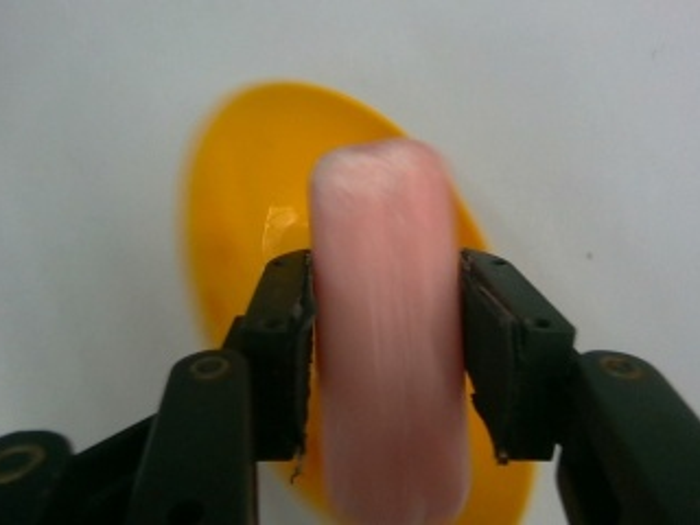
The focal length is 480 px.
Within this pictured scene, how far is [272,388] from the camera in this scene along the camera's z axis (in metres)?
0.074

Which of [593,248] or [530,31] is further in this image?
[530,31]

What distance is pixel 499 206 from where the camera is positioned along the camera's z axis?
0.187m

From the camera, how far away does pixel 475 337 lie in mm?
87

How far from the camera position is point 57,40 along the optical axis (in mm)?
191

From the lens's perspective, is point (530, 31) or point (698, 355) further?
point (530, 31)

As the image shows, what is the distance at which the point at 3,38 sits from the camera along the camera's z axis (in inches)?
7.47

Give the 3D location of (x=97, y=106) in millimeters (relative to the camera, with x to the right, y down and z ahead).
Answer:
(-100, -62, 185)

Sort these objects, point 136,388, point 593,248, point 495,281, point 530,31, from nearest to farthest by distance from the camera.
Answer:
point 495,281 < point 136,388 < point 593,248 < point 530,31

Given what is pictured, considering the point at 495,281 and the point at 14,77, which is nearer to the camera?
the point at 495,281

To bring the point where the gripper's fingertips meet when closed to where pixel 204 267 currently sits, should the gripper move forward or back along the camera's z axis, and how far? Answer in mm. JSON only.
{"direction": "forward", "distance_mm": 60}

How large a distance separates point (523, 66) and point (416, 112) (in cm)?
5.3

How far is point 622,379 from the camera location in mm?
67

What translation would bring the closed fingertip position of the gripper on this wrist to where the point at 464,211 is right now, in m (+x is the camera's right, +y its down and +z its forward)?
(0.037, -0.026, 0.071)

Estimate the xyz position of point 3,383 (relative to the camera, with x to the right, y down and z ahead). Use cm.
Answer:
(-11.7, 4.1, 15.8)

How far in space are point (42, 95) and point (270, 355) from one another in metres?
0.175

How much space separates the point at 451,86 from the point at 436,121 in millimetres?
18

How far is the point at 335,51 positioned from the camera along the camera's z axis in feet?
0.652

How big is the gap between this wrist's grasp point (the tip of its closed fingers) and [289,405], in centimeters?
4.4

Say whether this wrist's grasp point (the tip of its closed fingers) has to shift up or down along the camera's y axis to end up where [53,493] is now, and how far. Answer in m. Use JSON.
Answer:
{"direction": "down", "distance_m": 0.018}

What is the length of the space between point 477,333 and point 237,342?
1.66 inches

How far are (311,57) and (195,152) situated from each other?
0.205 ft

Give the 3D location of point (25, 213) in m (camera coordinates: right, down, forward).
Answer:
(-0.120, -0.018, 0.173)

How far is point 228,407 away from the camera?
0.202 feet

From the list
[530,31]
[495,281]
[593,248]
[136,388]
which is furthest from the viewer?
[530,31]

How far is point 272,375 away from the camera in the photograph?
0.074 meters

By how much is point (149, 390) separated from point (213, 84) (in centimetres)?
12.0
